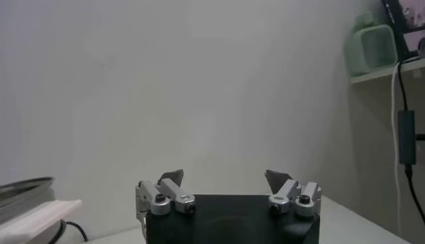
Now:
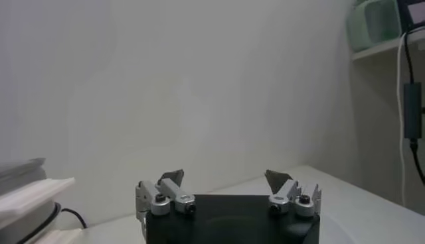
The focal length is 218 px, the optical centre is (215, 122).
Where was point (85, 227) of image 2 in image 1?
[86, 240]
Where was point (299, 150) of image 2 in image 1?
[297, 169]
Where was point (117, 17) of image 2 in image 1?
[126, 40]
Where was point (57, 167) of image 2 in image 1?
[62, 180]
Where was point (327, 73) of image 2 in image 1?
[326, 96]
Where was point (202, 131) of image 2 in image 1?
[203, 149]
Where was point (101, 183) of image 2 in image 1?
[104, 197]
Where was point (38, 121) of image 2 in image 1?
[47, 135]
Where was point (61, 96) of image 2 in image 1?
[70, 112]
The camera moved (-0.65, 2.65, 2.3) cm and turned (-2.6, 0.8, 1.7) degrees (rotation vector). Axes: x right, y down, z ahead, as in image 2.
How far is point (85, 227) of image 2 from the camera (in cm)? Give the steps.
Match in image 1: (86, 240)
Lens distortion: small
Corrected for the turn = (86, 240) rotated by (2.6, -0.8, -1.7) degrees = (88, 232)
Shift in y = 232 - 227 = 5 px, too small to triangulate
Estimated depth ~ 57.8 cm
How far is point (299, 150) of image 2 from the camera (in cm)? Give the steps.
Match in image 1: (297, 169)
Lens distortion: small
Corrected for the turn = (297, 169) rotated by (2.6, -0.8, -1.7) degrees = (294, 156)
Shift in y = 156 - 150 = 6 px, too small to triangulate
Estimated depth ~ 69.5 cm
